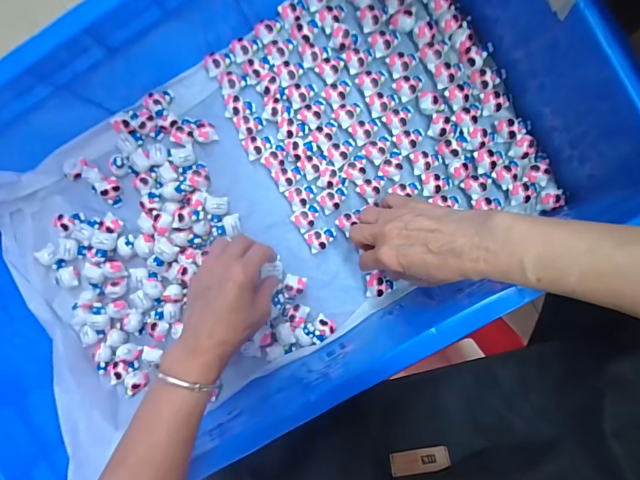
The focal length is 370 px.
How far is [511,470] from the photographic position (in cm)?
33.5

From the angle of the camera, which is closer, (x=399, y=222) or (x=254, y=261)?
(x=399, y=222)

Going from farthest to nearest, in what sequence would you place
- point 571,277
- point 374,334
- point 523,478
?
point 374,334, point 523,478, point 571,277

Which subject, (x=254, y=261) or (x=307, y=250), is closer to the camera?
(x=254, y=261)

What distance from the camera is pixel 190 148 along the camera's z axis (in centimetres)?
44.0

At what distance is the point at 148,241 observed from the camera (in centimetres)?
43.6

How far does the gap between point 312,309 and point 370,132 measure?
0.22m

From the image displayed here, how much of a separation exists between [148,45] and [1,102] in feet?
0.49

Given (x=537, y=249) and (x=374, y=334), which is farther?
(x=374, y=334)

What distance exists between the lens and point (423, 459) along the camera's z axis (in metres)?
0.38

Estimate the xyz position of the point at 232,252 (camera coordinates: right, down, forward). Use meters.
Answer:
(-0.090, 0.013, 0.377)

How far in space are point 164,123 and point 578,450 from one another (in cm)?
51.9

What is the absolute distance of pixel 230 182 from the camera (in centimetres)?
44.9

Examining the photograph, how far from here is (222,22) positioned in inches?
16.25

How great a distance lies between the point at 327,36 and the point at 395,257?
0.896 feet

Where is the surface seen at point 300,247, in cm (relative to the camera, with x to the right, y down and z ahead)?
(-2.3, 0.9, 44.7)

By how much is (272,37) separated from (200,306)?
12.06 inches

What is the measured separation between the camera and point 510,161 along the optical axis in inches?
16.52

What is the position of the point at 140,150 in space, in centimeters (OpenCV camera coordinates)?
(-21.4, -10.6, 43.8)

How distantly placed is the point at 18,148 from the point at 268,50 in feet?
1.01

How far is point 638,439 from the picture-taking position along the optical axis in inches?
11.40

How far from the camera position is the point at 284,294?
1.444ft

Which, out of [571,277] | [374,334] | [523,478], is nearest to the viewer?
[571,277]
